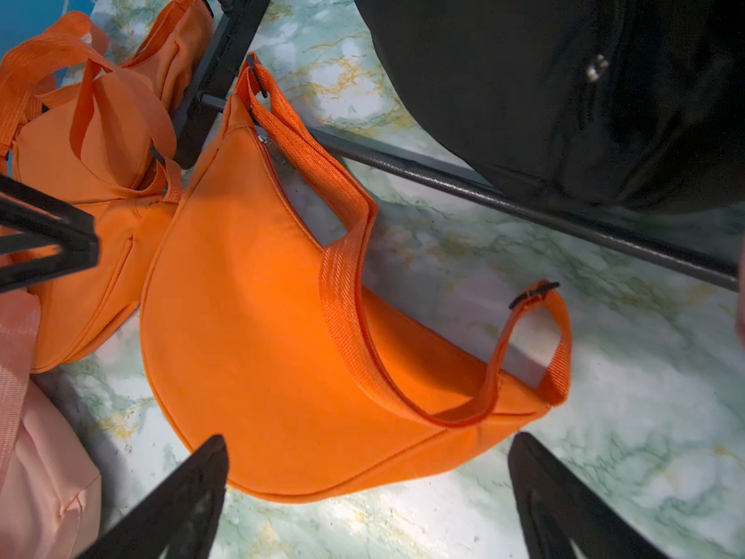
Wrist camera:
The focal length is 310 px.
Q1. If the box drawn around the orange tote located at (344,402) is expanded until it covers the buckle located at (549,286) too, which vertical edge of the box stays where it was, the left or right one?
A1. left

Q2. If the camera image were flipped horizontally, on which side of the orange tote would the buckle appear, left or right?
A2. left

